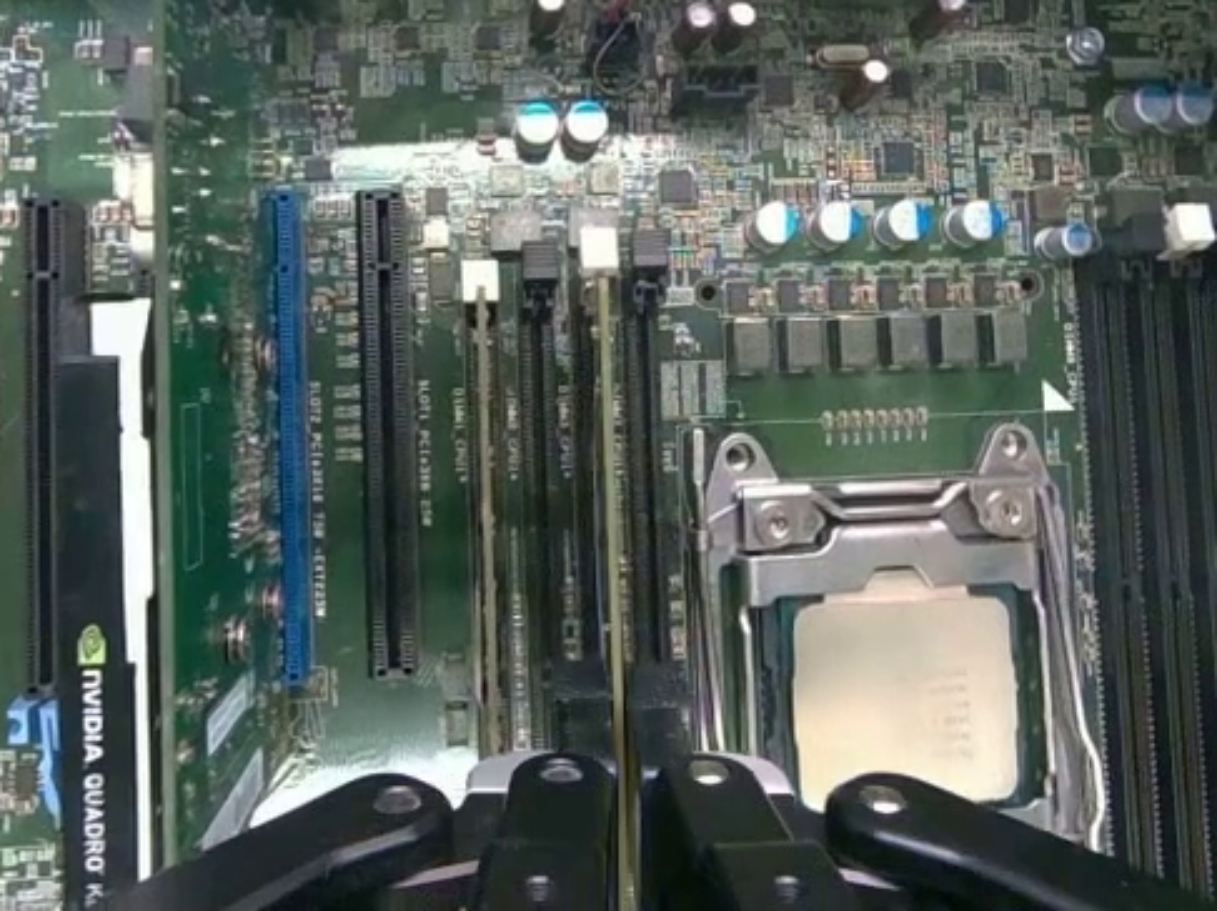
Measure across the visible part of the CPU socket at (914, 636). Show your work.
Actual span ≈ 7.2 cm
Endpoints: (711, 642), (1074, 632)
Apparent span = sqrt((1074 - 711)^2 + (642 - 632)^2) = 363 px
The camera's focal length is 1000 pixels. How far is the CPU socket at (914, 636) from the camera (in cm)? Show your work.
Depth = focal length * actual span / apparent span = 1000 * 7.2 / 363 = 19.8 cm
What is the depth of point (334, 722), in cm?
18.6
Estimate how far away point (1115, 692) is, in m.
0.196
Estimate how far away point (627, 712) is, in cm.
14.2
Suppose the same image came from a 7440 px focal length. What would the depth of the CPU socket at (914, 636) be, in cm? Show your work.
Depth = focal length * actual span / apparent span = 7440 * 7.2 / 363 = 147.6 cm
